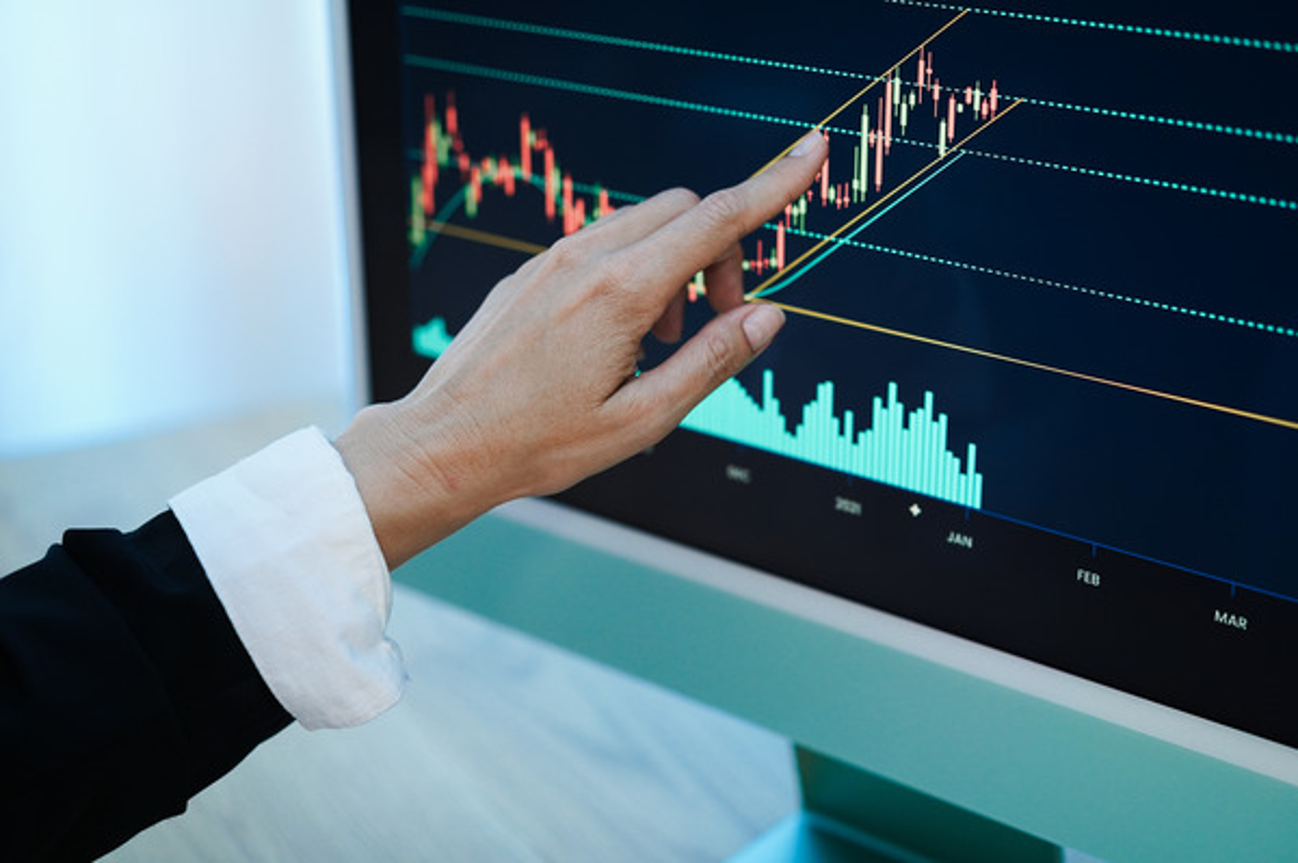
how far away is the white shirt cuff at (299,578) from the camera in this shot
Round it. Estimated at 74 cm.
